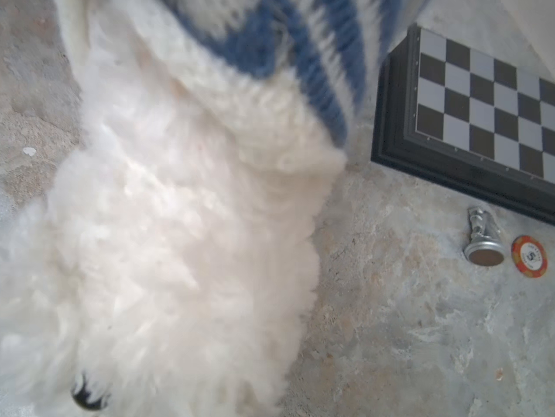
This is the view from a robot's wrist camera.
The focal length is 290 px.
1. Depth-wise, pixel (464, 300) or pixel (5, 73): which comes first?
pixel (5, 73)
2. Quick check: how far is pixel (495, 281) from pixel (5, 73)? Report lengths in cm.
48.4 cm
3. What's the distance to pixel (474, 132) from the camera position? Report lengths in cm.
33.0 cm
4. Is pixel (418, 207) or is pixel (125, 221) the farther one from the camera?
pixel (418, 207)
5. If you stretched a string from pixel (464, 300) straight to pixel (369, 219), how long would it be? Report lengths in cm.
11.5 cm
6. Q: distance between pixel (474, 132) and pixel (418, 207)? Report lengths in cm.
7.7 cm
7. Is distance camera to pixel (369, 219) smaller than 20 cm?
no
